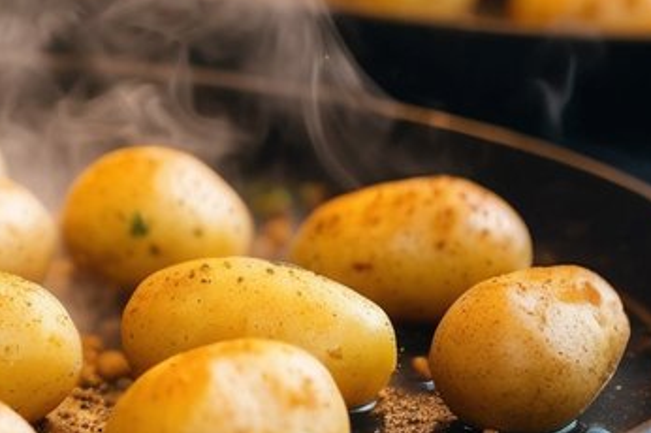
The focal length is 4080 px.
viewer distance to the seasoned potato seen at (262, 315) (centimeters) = 82.8
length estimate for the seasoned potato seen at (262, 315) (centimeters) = 5.4
